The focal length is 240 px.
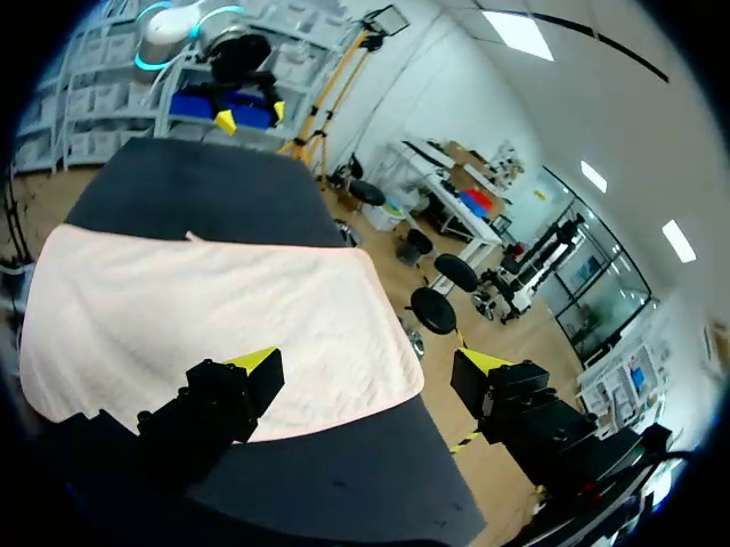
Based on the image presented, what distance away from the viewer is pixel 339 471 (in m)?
0.228

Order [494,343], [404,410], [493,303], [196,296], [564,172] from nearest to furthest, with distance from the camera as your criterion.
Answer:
[196,296] < [404,410] < [494,343] < [493,303] < [564,172]

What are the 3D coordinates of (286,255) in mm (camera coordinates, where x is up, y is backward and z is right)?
(30, -446, -162)

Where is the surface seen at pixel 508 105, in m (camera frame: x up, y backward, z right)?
(2.209, -2.233, 1.827)

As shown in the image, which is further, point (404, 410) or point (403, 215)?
point (403, 215)

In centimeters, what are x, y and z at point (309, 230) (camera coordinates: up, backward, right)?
(9.5, -54.2, -14.2)

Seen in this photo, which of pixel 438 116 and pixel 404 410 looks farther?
pixel 438 116

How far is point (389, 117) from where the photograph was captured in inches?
81.52

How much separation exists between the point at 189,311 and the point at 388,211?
78.70 inches

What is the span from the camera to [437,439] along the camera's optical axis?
1.066 feet

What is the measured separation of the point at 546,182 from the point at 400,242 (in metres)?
3.490

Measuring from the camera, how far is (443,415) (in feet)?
3.863

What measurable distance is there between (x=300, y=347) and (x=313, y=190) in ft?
1.646

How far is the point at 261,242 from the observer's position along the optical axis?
43.8cm

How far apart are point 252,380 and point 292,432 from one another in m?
0.233

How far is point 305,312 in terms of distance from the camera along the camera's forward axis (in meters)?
0.382

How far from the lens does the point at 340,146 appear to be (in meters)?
2.151

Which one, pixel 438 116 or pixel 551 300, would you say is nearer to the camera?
pixel 438 116

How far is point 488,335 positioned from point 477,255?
834 millimetres

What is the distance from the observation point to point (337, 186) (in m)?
2.365

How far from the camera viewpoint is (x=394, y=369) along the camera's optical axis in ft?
1.259

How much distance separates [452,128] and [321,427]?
3.004 m

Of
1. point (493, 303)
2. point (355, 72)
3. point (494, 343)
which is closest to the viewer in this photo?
point (355, 72)
